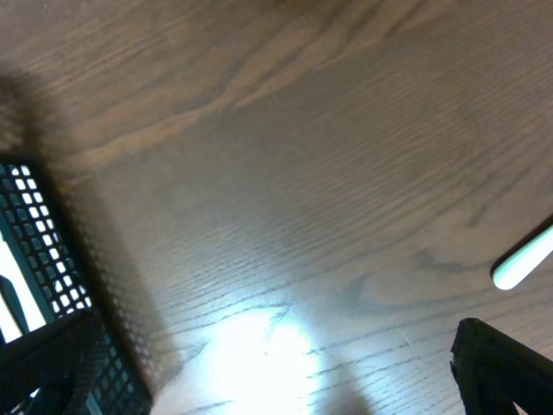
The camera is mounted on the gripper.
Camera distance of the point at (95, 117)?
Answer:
About 326 mm.
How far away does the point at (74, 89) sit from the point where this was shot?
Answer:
About 323 mm.
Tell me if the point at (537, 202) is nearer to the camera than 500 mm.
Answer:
Yes.
